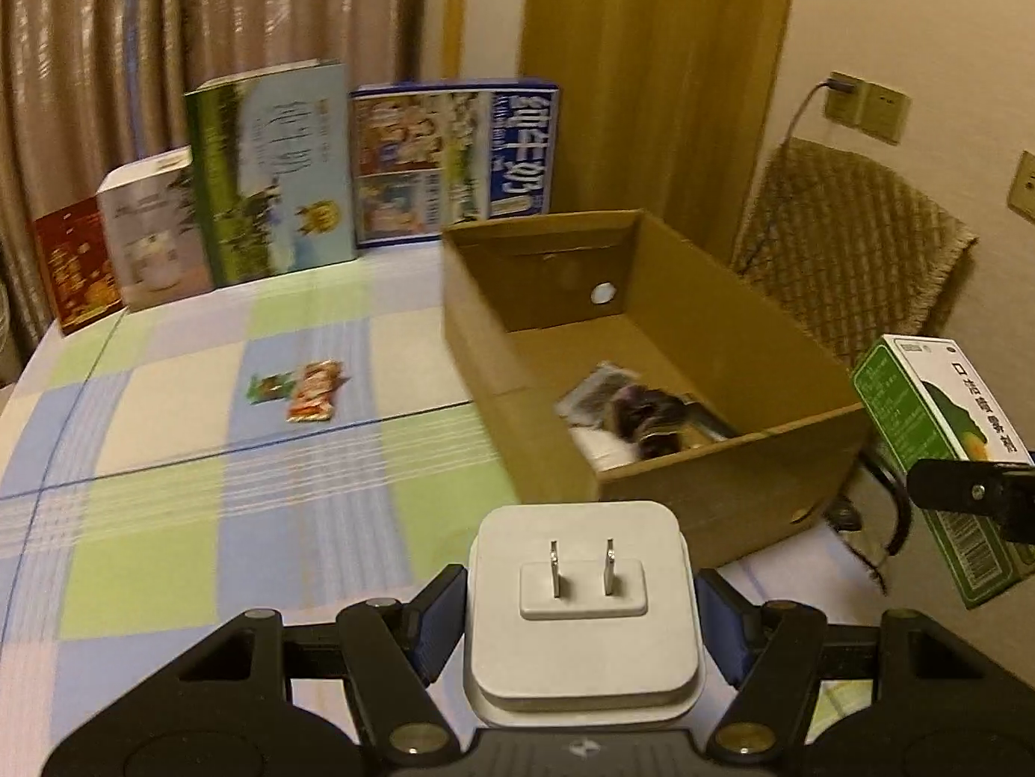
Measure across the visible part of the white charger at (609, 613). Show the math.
Actual span ≈ 5.2 cm
Edge pixels: (467, 618), (696, 611)
Apparent span = √((696 - 467)² + (618 - 611)²) = 229 px
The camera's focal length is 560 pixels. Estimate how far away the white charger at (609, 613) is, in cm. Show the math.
Distance = focal length × actual span / apparent span = 560 × 5.2 / 229 = 12.7 cm
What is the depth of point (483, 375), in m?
0.409
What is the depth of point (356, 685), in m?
0.071
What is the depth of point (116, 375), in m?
0.453
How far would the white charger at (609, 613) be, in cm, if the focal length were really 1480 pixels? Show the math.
Distance = focal length × actual span / apparent span = 1480 × 5.2 / 229 = 33.6 cm
